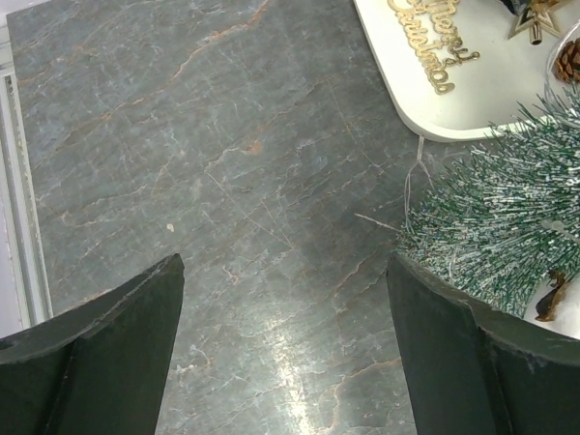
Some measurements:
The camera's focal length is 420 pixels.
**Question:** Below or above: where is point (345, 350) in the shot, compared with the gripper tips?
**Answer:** below

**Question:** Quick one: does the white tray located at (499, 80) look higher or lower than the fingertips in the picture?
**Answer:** higher

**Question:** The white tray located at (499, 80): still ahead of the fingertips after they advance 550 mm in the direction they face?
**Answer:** no

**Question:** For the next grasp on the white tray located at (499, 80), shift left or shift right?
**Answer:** right

